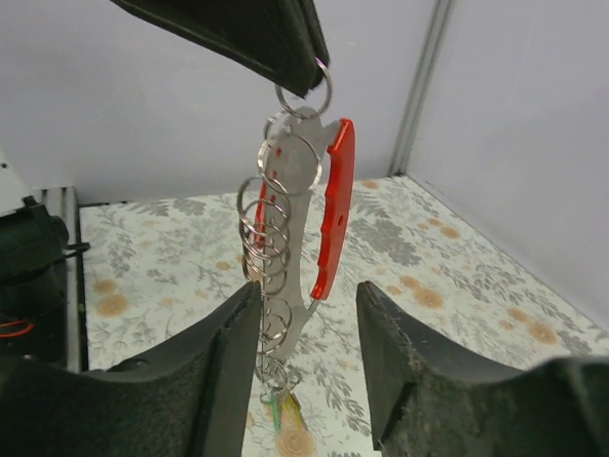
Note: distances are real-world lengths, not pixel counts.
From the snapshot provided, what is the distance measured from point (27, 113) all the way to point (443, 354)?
765 millimetres

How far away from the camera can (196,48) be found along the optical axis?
2.274ft

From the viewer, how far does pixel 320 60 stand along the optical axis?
0.142m

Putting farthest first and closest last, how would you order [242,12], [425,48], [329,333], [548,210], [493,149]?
[425,48] → [493,149] → [548,210] → [329,333] → [242,12]

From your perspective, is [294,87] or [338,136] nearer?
[294,87]

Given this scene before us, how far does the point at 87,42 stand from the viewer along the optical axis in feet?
2.062

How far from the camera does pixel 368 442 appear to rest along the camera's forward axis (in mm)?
411

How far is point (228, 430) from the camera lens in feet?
0.298

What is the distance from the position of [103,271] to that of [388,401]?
0.568 metres

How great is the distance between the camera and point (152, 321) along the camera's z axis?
0.506m

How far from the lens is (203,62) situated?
2.328ft

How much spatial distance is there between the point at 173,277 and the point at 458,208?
60.9 centimetres

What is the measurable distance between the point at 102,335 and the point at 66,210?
296mm

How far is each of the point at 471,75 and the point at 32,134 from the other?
0.807 meters

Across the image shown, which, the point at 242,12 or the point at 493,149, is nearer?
the point at 242,12

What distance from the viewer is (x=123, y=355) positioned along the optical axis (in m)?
0.459

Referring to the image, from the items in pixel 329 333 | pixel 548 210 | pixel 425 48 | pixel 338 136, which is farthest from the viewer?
pixel 425 48

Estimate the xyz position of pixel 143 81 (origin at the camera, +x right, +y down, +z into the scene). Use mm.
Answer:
(-274, -249, 690)

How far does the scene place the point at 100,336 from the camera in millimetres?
476

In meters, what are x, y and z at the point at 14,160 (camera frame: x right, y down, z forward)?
(-0.484, -0.113, 0.677)

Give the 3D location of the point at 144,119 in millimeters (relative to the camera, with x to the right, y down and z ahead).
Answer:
(-285, -194, 724)

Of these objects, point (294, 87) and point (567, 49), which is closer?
point (294, 87)

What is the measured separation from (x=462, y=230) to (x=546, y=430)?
2.697 ft
